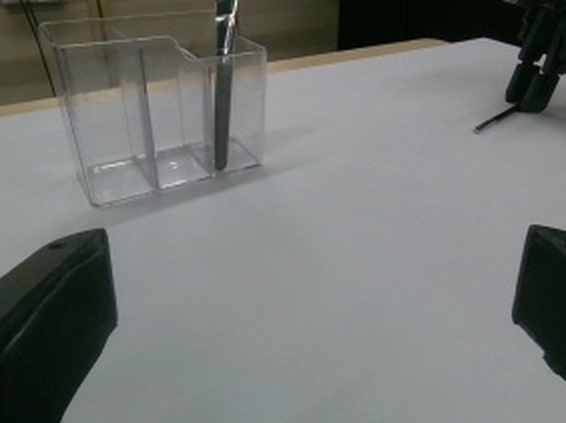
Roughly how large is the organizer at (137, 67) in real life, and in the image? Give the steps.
Actual size ≈ 12.9 cm
Edge pixels: (62, 118), (266, 63)
Size in pixels = √((266 - 62)² + (118 - 63)²) = 211 px
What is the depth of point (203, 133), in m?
0.28
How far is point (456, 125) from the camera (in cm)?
40.6
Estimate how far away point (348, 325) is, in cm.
20.6
